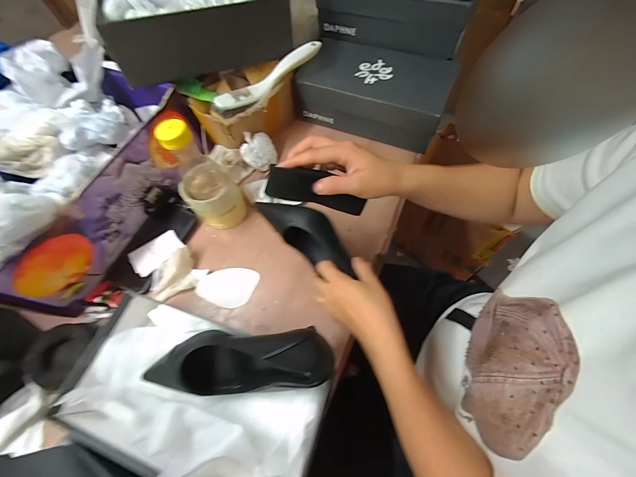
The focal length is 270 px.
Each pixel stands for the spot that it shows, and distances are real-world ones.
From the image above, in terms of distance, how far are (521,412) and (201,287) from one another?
1.388 ft

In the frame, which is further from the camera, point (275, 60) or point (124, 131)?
point (275, 60)

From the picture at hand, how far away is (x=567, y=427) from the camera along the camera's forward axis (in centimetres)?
16.8

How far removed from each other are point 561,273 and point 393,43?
53.4 centimetres

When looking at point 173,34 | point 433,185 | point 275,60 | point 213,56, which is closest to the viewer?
point 433,185

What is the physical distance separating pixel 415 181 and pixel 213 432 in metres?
0.355

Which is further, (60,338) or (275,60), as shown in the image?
(275,60)

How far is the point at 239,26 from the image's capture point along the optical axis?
1.515ft

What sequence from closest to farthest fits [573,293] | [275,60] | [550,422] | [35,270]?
1. [550,422]
2. [573,293]
3. [35,270]
4. [275,60]

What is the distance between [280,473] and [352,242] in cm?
32.6

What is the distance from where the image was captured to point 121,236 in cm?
46.8

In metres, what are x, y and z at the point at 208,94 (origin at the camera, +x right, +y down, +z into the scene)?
(-0.211, -0.278, 0.520)

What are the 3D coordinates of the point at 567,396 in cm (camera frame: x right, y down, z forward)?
(16.6, 10.5, 17.8)

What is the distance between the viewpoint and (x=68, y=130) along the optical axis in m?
0.398

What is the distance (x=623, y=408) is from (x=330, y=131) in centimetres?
60.4

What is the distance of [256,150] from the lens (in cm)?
53.5

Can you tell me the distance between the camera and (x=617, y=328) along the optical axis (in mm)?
176

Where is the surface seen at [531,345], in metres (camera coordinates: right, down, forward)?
(0.172, 0.086, 0.217)

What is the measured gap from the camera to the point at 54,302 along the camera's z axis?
401 mm

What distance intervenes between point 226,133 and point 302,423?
1.571 feet

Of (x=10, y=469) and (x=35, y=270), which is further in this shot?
(x=35, y=270)

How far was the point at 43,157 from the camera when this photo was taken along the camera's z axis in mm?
401

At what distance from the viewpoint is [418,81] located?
1.971ft
